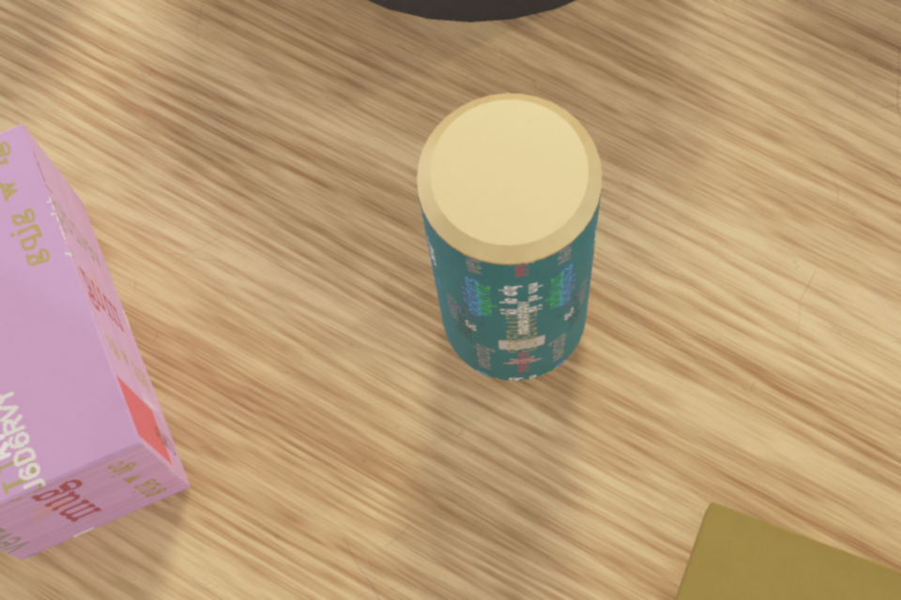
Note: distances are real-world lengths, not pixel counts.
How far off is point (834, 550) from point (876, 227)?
0.422ft

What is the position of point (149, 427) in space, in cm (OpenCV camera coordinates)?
(-10.1, 4.3, 49.1)

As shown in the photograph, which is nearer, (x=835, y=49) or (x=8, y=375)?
(x=8, y=375)

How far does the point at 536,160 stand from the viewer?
1.360 feet

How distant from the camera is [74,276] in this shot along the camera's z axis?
1.569 feet

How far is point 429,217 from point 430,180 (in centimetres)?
1.1

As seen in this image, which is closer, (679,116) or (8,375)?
(8,375)

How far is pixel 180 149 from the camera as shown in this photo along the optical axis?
0.570 m

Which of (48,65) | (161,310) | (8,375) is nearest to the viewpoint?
(8,375)

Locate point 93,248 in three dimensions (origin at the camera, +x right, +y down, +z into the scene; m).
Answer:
(-0.132, -0.019, 0.538)

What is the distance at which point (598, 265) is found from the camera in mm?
545

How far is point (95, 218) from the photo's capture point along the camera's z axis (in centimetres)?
56.2

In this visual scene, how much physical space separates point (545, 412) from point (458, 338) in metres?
0.047

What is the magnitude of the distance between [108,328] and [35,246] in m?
0.037

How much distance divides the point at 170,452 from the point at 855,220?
26.6 centimetres

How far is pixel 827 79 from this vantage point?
56.5cm

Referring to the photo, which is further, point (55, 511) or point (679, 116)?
point (679, 116)

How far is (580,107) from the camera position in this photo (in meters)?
0.566

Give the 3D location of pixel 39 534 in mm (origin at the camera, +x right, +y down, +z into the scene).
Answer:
(-142, 81, 502)

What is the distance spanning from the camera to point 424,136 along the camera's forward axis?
56.6 centimetres

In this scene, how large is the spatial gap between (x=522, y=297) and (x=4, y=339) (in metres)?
0.170

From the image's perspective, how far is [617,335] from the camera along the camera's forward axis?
0.536m

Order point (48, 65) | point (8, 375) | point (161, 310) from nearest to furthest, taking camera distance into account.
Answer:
point (8, 375), point (161, 310), point (48, 65)
